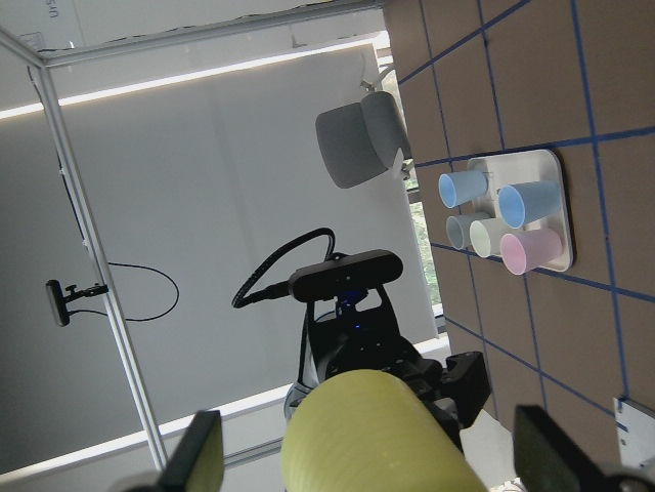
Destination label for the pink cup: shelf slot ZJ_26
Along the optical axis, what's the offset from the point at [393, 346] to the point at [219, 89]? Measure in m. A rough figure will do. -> 2.1m
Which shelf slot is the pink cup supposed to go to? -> Slot ZJ_26
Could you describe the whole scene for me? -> A brown surface marked with blue lines holds a pale tray of blue, pink and whitish cups. A black robotic device and a rounded yellow object are in the foreground. A metal frame with a small dark device attached stands near a large grey panel, and there is a grey chair in the background.
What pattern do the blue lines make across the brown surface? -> A grid
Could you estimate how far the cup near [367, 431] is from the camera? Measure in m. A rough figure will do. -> 0.2m
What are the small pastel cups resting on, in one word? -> Tray
